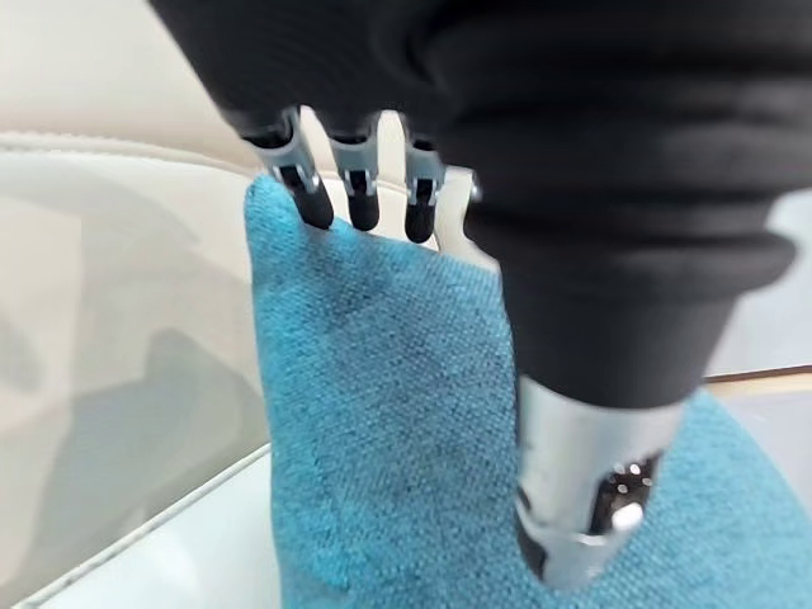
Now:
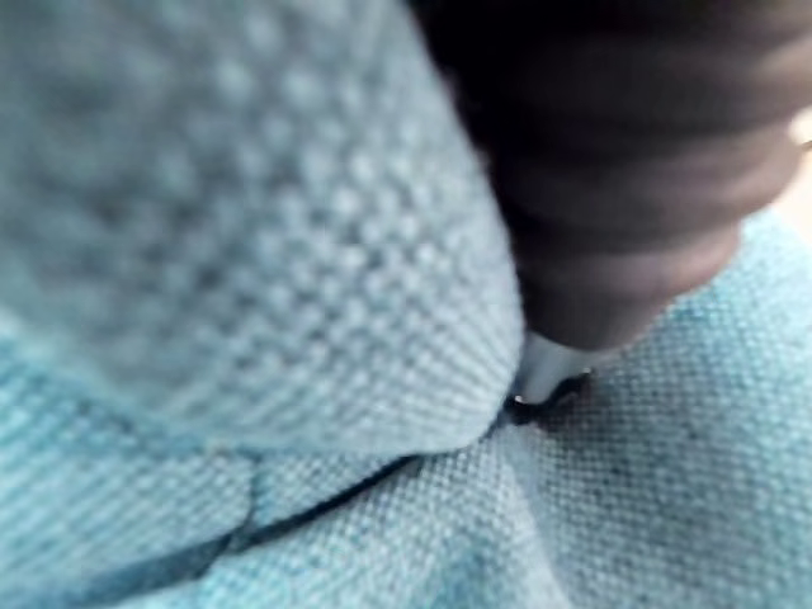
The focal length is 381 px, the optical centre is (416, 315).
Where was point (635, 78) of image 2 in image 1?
on the gripper
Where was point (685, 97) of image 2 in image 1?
on the gripper
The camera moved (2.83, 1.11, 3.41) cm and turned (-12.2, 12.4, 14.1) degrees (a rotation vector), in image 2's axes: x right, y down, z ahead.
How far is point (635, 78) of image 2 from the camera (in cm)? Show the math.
Same point in image 1: it moves with the camera, so can't triangulate
Depth ≈ 3.5 cm
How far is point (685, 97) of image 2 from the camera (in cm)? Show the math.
Same point in image 1: it moves with the camera, so can't triangulate
Depth ≈ 3.6 cm
